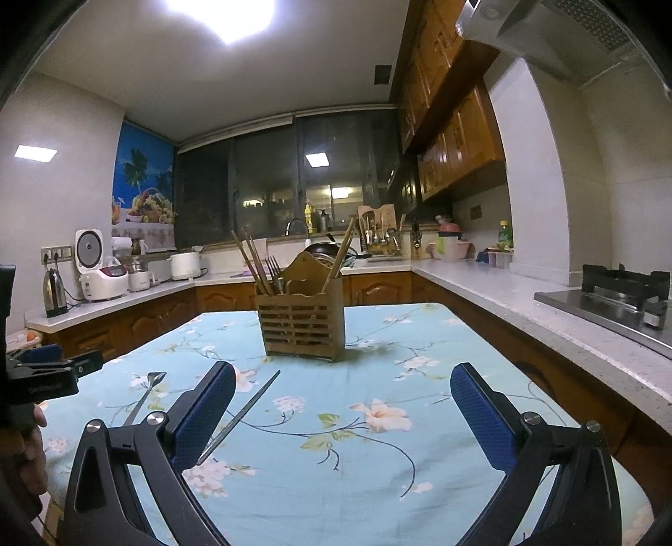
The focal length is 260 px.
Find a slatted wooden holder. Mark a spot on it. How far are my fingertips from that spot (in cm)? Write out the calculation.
Where the fingertips would meet: at (343, 359), depth ≈ 12.9 cm
Slatted wooden holder: at (302, 325), depth ≈ 43.2 cm
Forward = object depth - fingertip depth = 43.2 - 12.9 = 30.3 cm
Right of the fingertips ≈ -6.7 cm
Down from the fingertips ≈ 2.6 cm
Distance = sqrt(forward^2 + right^2 + down^2) = sqrt(30.3^2 + (-6.7)^2 + 2.6^2) = 31.1 cm
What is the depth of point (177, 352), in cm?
46.9
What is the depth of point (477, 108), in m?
0.794
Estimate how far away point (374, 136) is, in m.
2.025
